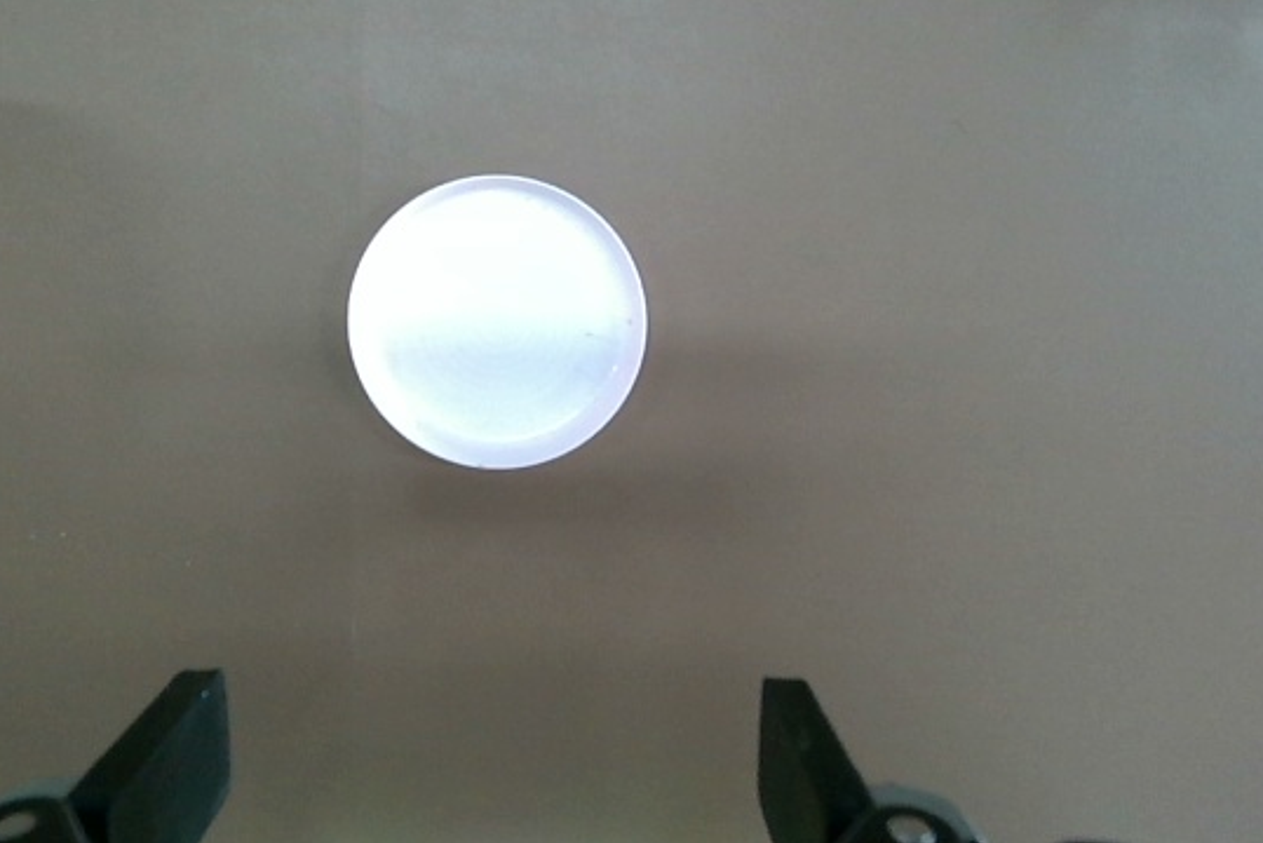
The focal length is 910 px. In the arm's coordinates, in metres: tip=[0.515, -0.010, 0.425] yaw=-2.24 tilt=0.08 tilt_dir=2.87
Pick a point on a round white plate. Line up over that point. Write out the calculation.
Round white plate: pixel (496, 304)
Going straight down, the gripper lands at: (518, 337)
Offset right in the picture ≈ -0.014 m
Offset up in the picture ≈ 0.022 m
Picture right, in the arm's axes = (cos(yaw), sin(yaw)) = (cos(-2.24), sin(-2.24)) = (-0.620, -0.784)
Picture up, in the arm's axes = (-sin(yaw), cos(yaw)) = (0.784, -0.620)
Move = offset right × picture right + offset up × picture up = -0.014 × (-0.620, -0.784) + 0.022 × (0.784, -0.620) = (0.026, -0.003) m
New position = tip + move = (0.515, -0.010) + (0.026, -0.003) = (0.541, -0.013) m
Distance to move = √(0.026² + (-0.003)²) = 0.026 m
Already lined up (within 0.02 m)? 0.026 ≥ 0.02, so no
